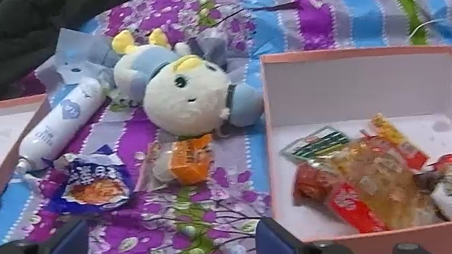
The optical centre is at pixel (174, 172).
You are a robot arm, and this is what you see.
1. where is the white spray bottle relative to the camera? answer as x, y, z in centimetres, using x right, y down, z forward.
(-17.9, -0.7, 61.1)
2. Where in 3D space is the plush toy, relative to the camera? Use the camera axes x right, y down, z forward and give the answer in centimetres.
(2.2, -4.9, 54.3)
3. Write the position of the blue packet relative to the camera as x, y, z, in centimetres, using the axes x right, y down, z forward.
(-10.2, 7.1, 50.8)
